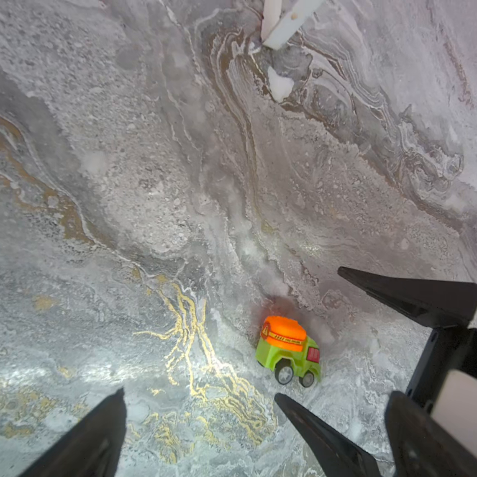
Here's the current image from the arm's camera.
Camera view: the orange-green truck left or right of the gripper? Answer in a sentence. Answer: The orange-green truck lies to the gripper's right.
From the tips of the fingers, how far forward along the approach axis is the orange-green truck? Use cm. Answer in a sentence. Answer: For the fingertips to be even with the orange-green truck, the arm must advance 8.0 centimetres.
